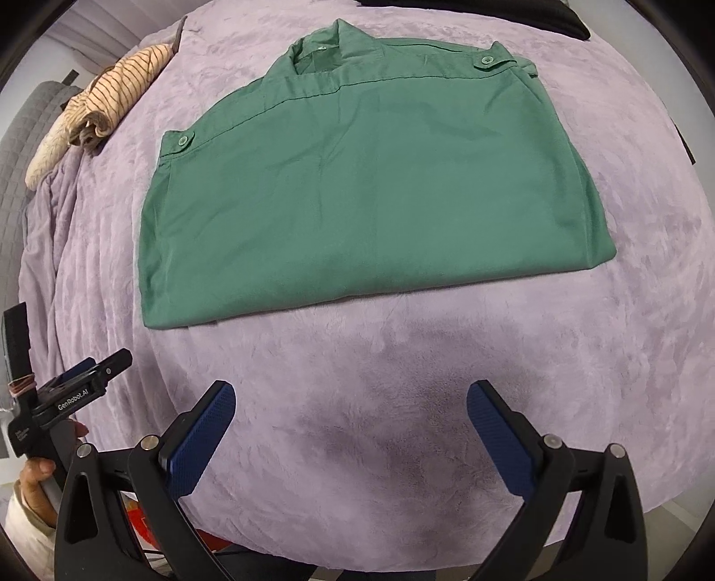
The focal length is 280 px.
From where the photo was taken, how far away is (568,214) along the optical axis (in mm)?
178

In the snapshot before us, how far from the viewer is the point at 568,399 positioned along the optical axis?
0.15 meters

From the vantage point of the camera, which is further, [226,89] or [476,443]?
[226,89]

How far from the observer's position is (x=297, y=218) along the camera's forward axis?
0.748 feet

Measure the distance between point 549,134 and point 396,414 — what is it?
30.4cm

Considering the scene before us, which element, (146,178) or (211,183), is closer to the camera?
(211,183)

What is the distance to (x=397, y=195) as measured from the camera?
0.694ft

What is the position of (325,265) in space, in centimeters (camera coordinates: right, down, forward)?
(-1.9, -3.0, 21.1)

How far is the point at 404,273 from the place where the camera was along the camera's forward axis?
19.9 cm

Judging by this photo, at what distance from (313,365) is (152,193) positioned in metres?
0.33

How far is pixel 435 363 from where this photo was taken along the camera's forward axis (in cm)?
19.1

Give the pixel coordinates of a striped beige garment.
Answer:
[112, 98]

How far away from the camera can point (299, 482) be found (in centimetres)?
19.9

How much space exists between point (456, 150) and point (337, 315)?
0.594ft

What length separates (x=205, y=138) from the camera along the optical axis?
0.886 ft

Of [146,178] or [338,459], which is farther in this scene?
[146,178]

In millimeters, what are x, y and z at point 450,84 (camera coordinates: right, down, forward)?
(107, -234, 207)

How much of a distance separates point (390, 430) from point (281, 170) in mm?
255
